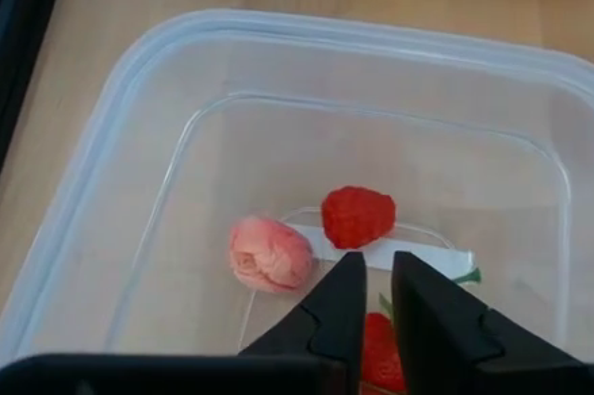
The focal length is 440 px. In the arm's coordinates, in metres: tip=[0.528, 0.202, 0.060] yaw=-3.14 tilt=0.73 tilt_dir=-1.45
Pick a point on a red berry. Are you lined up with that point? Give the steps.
Red berry: pixel (357, 217)
Going straight down, the gripper lands at: (384, 302)
Offset right in the picture ≈ -0.008 m
Offset up in the picture ≈ 0.029 m
Picture right, in the arm's axes = (cos(yaw), sin(yaw)) = (cos(-3.14), sin(-3.14)) = (-1.000, -0.002)
Picture up, in the arm's axes = (-sin(yaw), cos(yaw)) = (0.002, -1.000)
Move = offset right × picture right + offset up × picture up = -0.008 × (-1.000, -0.002) + 0.029 × (0.002, -1.000) = (0.008, -0.029) m
Target = tip + move = (0.528, 0.202) + (0.008, -0.029) = (0.536, 0.173) m
Distance to move = √(0.008² + (-0.029)²) = 0.030 m
Lined up (within 0.02 m)? 0.030 ≥ 0.02, so no
